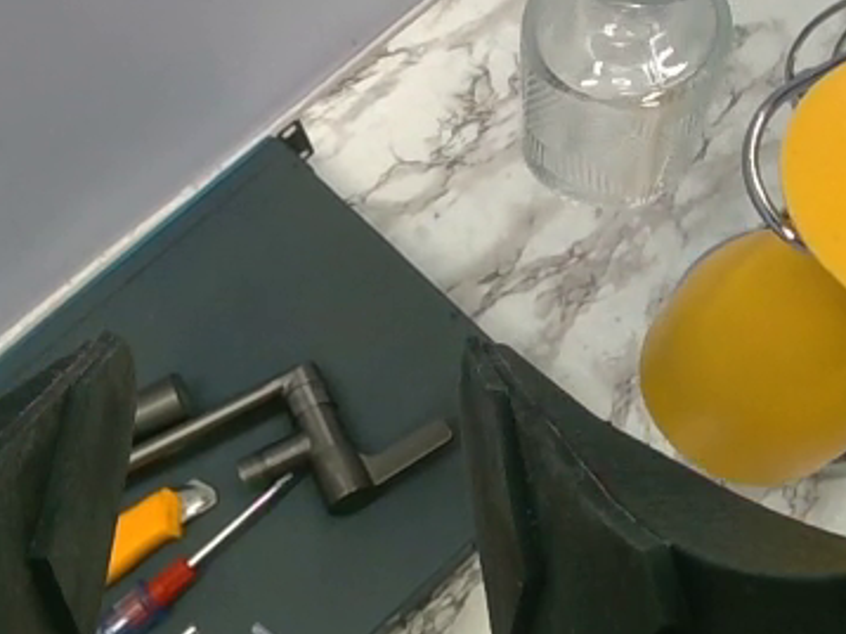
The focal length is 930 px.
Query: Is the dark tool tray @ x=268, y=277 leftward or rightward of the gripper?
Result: left
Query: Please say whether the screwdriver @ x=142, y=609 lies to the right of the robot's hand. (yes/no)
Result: No
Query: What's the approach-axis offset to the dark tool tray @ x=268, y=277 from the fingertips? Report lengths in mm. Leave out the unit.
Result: 277
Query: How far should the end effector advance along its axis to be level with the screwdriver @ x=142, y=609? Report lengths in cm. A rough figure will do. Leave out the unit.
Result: 8
